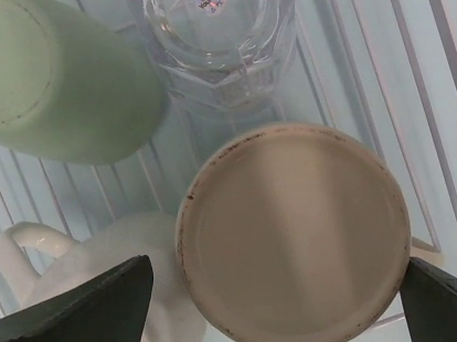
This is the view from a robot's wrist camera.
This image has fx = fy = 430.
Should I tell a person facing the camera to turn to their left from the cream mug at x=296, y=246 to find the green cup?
no
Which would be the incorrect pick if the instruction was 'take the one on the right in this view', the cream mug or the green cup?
the green cup
